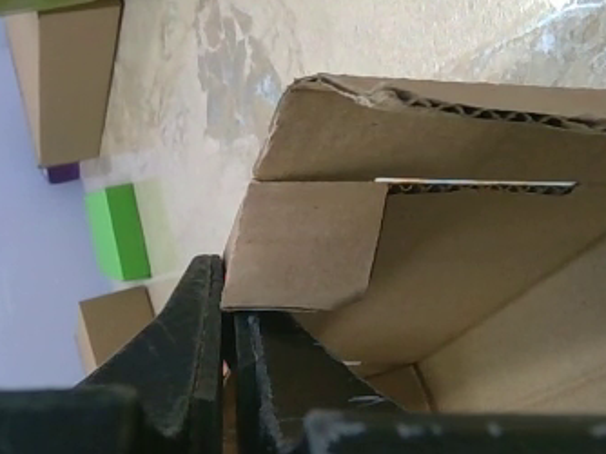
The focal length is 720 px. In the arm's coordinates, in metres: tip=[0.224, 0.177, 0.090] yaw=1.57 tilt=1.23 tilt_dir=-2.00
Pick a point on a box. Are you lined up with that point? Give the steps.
Box: at (532, 249)
Going straight down, the gripper lands at: (541, 206)
Gap right in the image ≈ 0.021 m
Gap up in the image ≈ 0.005 m, after correcting for the viewing angle (in raw pixels, the point is below the landing spot)
Image right, in the arm's axes = (cos(yaw), sin(yaw)) = (cos(1.57), sin(1.57)) = (0.001, 1.000)
Image up, in the arm's axes = (-sin(yaw), cos(yaw)) = (-1.000, 0.001)
Move = gap right × image right + gap up × image up = 0.021 × (0.001, 1.000) + 0.005 × (-1.000, 0.001) = (-0.005, 0.021) m
New position = tip + move = (0.224, 0.177) + (-0.005, 0.021) = (0.219, 0.198) m
Length of the move = √((-0.005)² + 0.021²) = 0.022 m
Lined up (within 0.02 m)? 0.022 ≥ 0.02, so no
